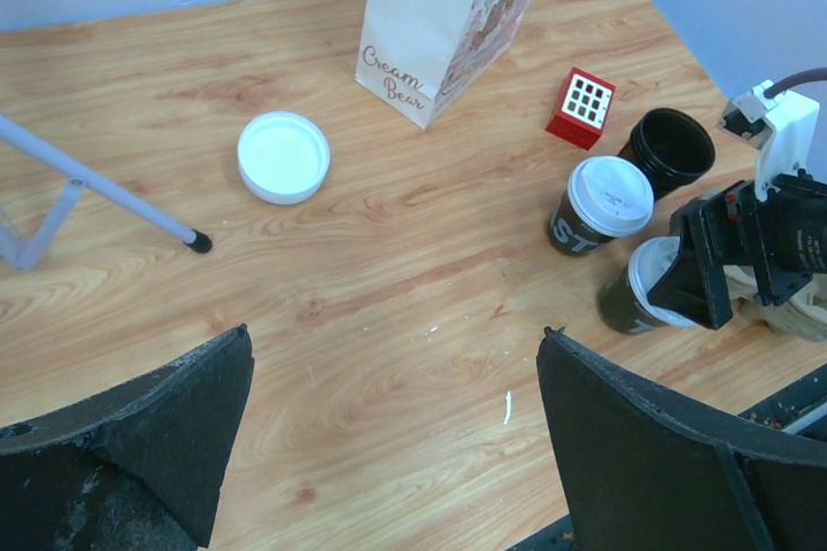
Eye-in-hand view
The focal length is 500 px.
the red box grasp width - 0.067 metres
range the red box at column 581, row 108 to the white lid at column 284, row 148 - 0.378 metres
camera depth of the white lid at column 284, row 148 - 0.513 metres
